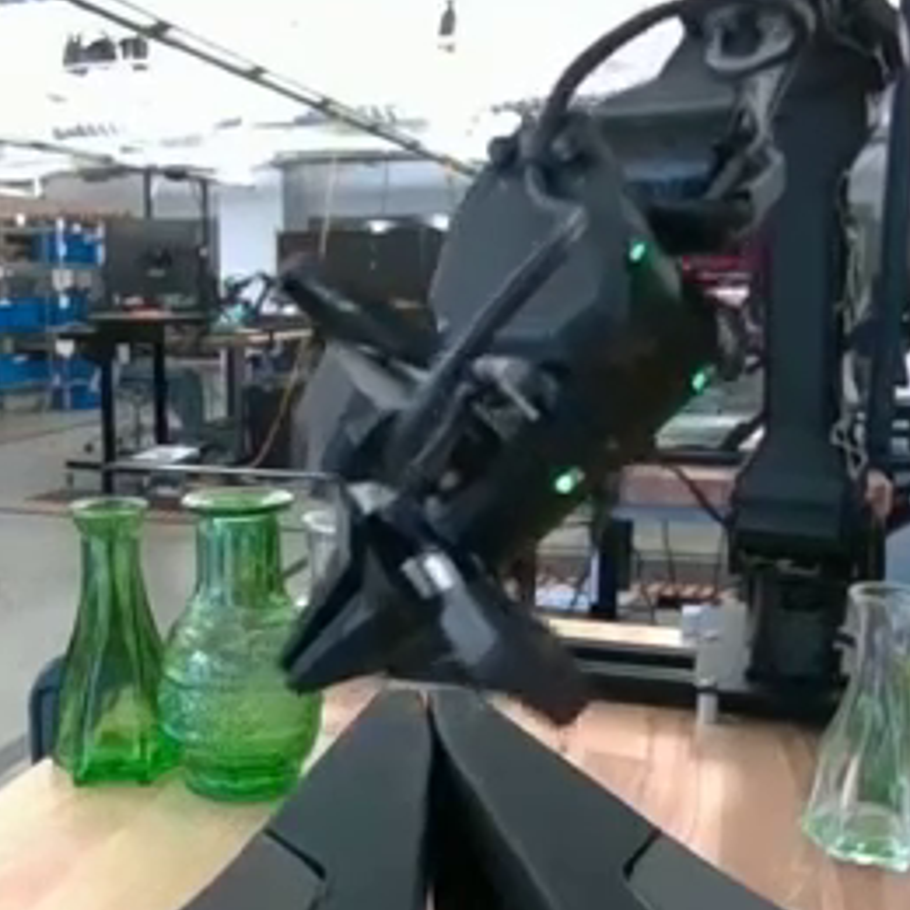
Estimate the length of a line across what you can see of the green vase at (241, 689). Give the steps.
True span ~ 13.9 cm
Opposite edges: (241, 488), (241, 799)
Apparent span = 799 - 488 = 311 px
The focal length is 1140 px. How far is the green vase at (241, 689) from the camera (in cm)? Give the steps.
Distance from the camera = focal length * true span / apparent span = 1140 * 13.9 / 311 = 51.0 cm
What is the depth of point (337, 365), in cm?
39.8
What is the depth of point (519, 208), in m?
0.350
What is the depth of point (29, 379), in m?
5.486
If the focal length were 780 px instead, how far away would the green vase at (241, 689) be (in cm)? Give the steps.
Distance from the camera = focal length * true span / apparent span = 780 * 13.9 / 311 = 34.9 cm
